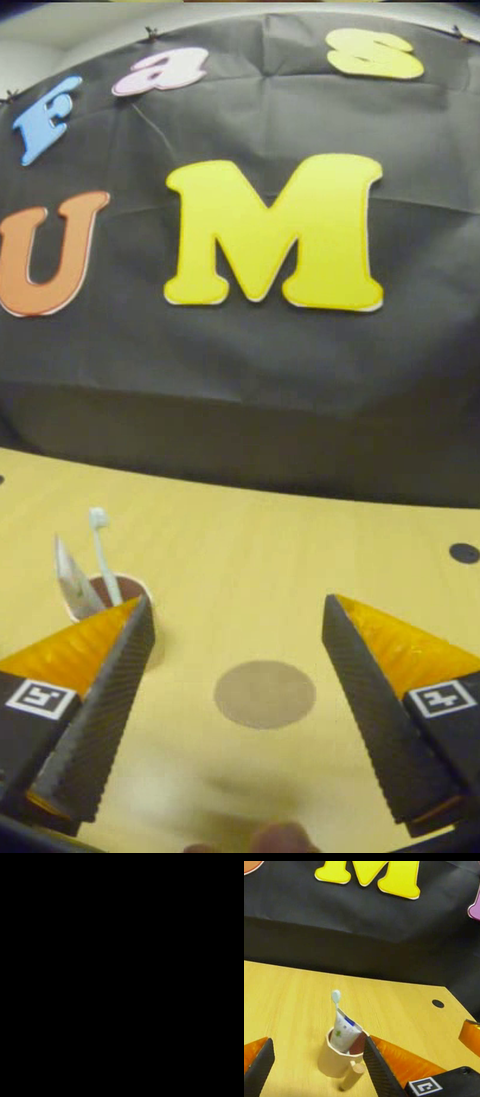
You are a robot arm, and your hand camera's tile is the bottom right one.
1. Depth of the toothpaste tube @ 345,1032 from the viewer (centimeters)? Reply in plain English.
The distance from the camera to the toothpaste tube @ 345,1032 is 23.2 cm.
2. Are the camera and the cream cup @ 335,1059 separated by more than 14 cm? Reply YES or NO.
YES
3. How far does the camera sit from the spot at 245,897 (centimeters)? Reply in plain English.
Along the camera's viewing axis, the spot at 245,897 is 42.8 cm out.
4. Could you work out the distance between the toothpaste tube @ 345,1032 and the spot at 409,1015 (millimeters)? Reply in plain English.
The spot at 409,1015 lies at a distance from the toothpaste tube @ 345,1032 of about 323 mm.
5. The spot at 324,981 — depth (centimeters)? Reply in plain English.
The spot at 324,981 appears at a camera distance of 56.7 cm.
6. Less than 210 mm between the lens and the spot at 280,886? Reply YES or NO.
NO
